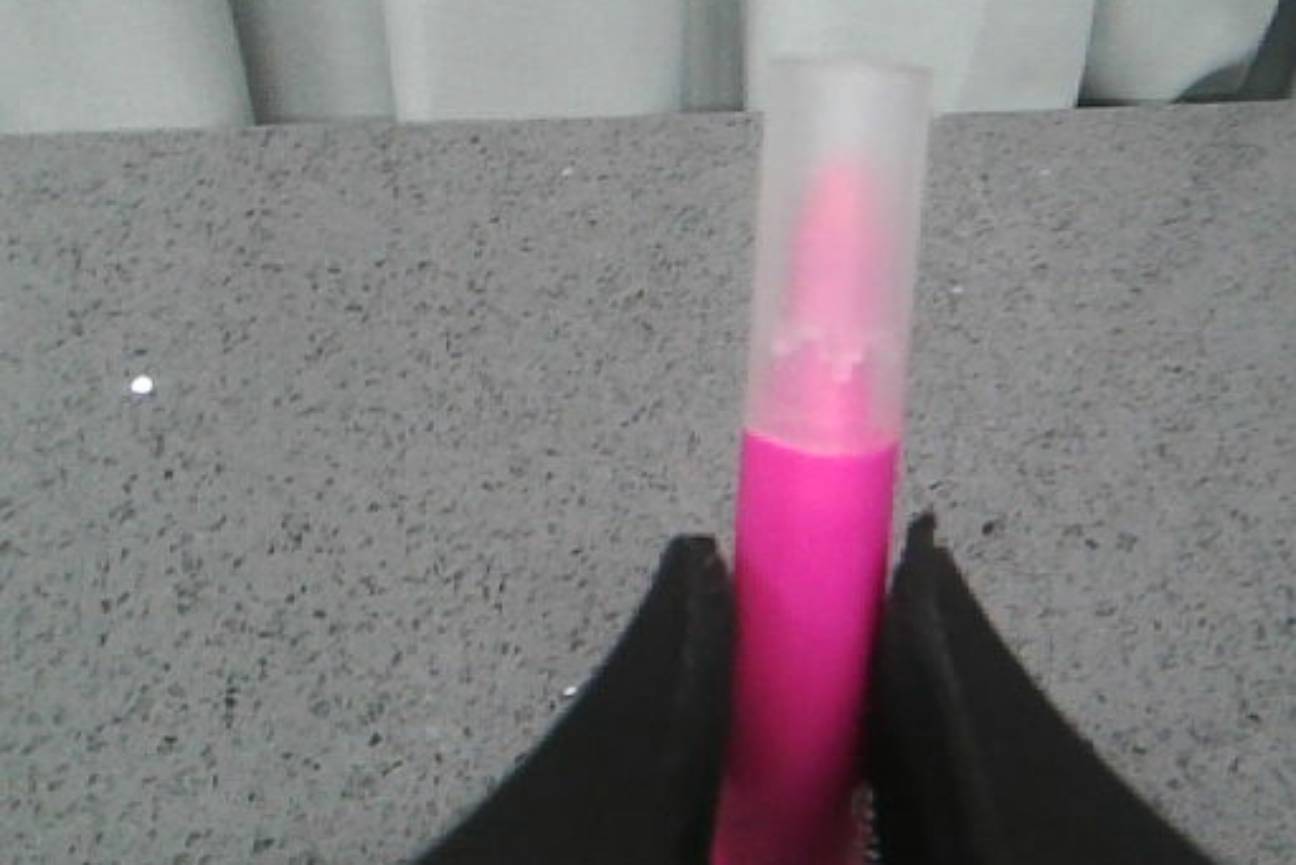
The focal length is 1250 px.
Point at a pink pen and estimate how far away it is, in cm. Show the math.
Position in the image: (848, 125)
Opposite edges: (740, 496), (891, 508)
Size in pixels = √((891 - 740)² + (508 - 496)²) = 151 px
Physical size ≈ 1.2 cm
Distance from the camera = focal length × physical size / size in pixels = 1250 × 1.2 / 151 = 9.9 cm
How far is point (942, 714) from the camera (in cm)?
8.4
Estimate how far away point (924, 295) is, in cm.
36.8
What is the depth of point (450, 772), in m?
0.24
